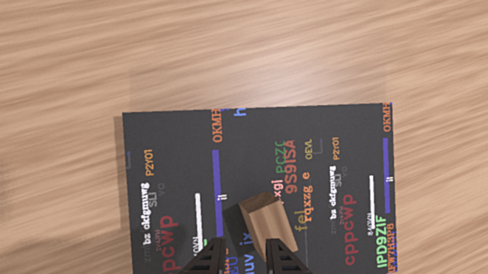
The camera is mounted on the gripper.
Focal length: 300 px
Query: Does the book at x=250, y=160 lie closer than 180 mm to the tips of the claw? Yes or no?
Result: yes
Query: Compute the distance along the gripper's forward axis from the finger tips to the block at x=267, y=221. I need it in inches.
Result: Approximately 2.1 in.
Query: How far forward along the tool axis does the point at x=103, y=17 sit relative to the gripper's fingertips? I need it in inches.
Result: 4.6 in forward.
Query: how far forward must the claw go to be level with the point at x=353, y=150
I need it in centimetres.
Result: Around 11.7 cm forward.
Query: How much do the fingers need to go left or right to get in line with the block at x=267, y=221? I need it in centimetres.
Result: Probably 1.5 cm right.
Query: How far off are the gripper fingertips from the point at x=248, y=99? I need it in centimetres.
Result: Approximately 13.4 cm.
